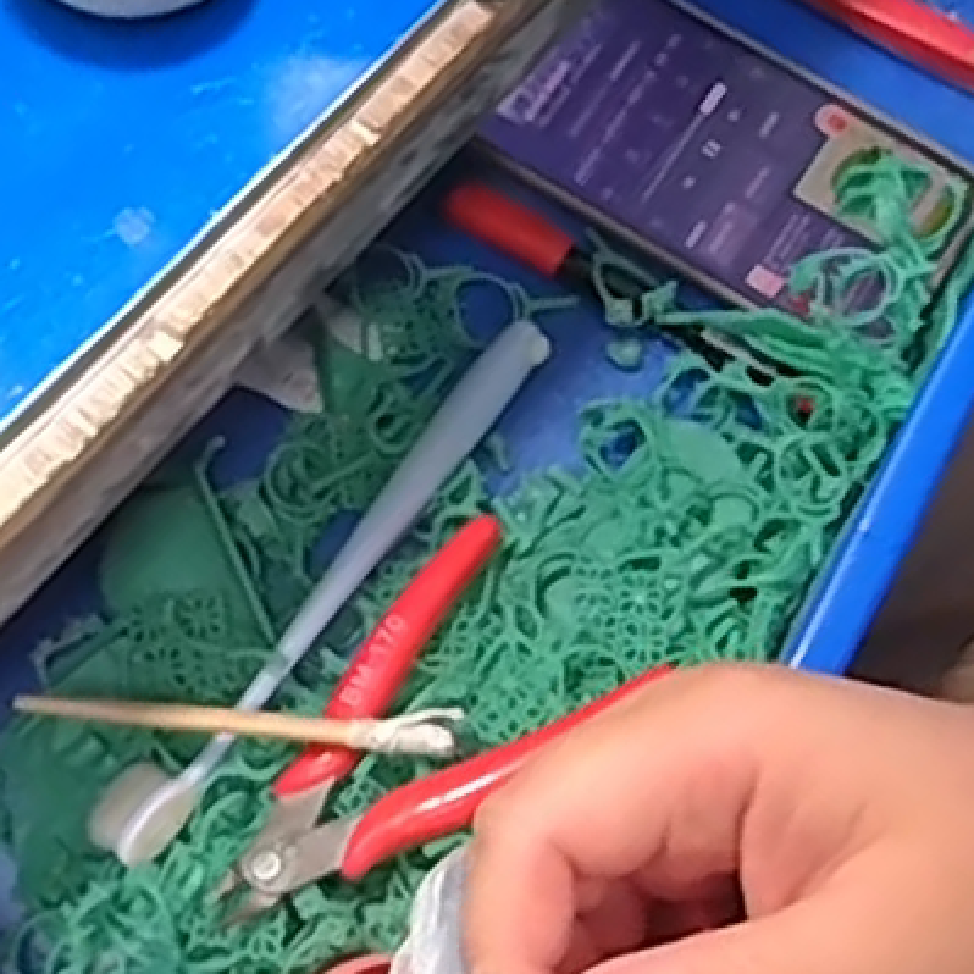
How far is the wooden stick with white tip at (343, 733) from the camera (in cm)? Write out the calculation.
Edges: (17, 711), (460, 725)
True size across the line of sight ~ 10.8 cm
Size in the image = sqrt((460 - 17)**2 + (725 - 711)**2) = 443 px
Focal length ~ 1420 px
Distance = focal length * true size / size in the image = 1420 * 10.8 / 443 = 34.6 cm
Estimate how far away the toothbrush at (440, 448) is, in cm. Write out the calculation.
Edges: (548, 341), (108, 852)
True size across the line of sight ~ 18.1 cm
Size in the image = sqrt((548 - 108)**2 + (852 - 341)**2) = 674 px
Distance = focal length * true size / size in the image = 1420 * 18.1 / 674 = 38.1 cm
